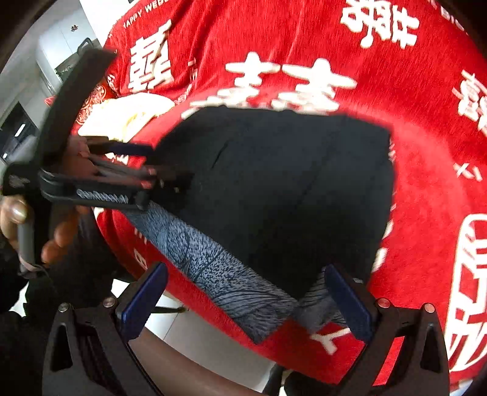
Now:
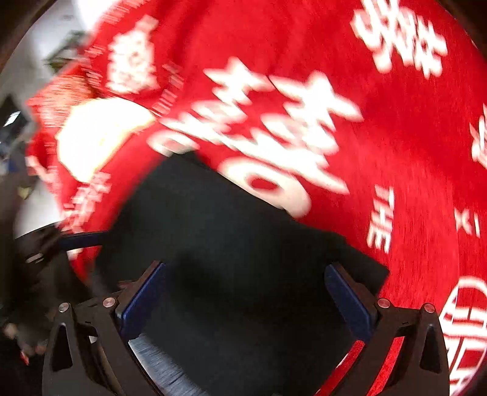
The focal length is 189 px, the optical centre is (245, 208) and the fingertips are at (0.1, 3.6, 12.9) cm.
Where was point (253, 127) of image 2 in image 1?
[268, 99]
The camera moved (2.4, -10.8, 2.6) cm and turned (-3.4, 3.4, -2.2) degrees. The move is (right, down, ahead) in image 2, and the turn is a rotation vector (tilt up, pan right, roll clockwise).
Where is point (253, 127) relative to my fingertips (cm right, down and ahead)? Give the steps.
In image 1: (268, 99)
Lens distortion: too large to triangulate
Estimated depth ≈ 30.4 cm
Right of the camera ≈ 1.4 cm
Down from the camera ≈ -13.9 cm
Offset = (right, down, depth) − fingertips = (1.4, -13.9, 30.4) − (0.1, 3.6, 12.9) = (1.3, -17.5, 17.5) cm
Between the fingers? no
